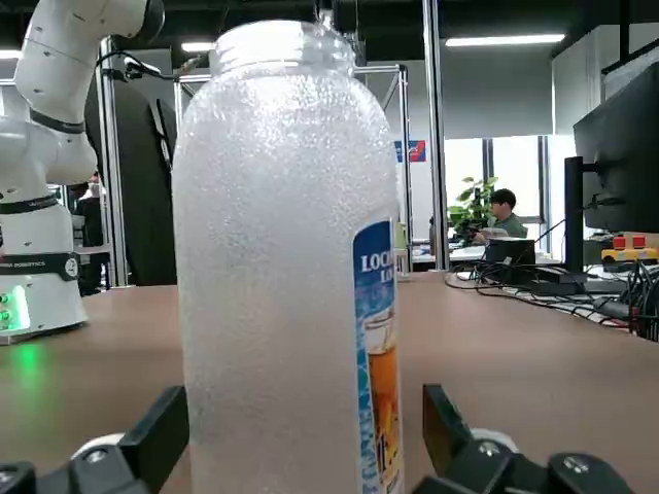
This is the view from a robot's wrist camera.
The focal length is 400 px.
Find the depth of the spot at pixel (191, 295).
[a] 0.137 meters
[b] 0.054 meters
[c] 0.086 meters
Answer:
[a]
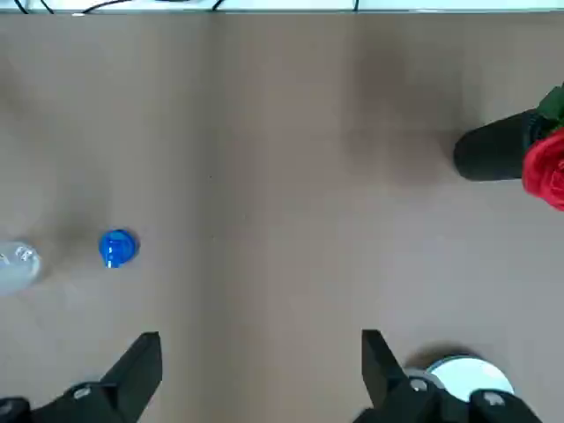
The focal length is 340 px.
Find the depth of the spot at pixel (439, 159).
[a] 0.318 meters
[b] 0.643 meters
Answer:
[b]
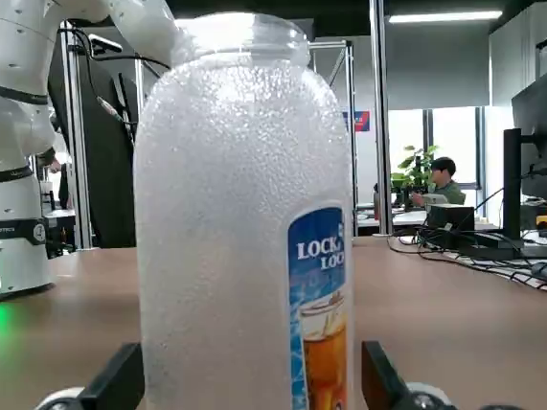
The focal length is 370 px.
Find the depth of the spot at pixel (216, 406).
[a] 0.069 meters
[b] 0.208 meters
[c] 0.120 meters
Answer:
[c]
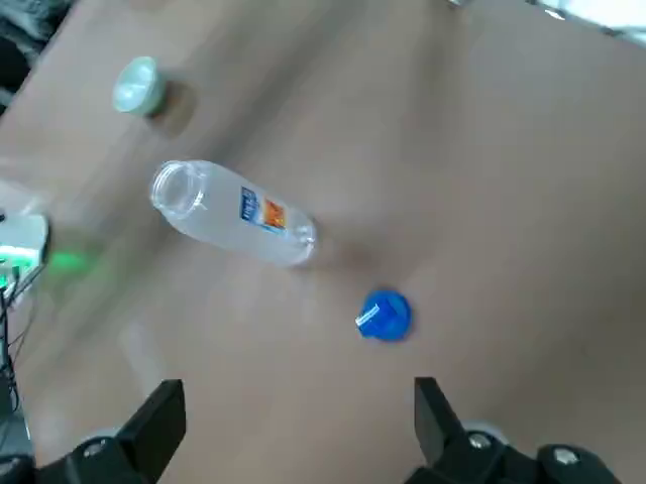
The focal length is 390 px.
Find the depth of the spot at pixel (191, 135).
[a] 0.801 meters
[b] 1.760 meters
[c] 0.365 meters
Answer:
[a]
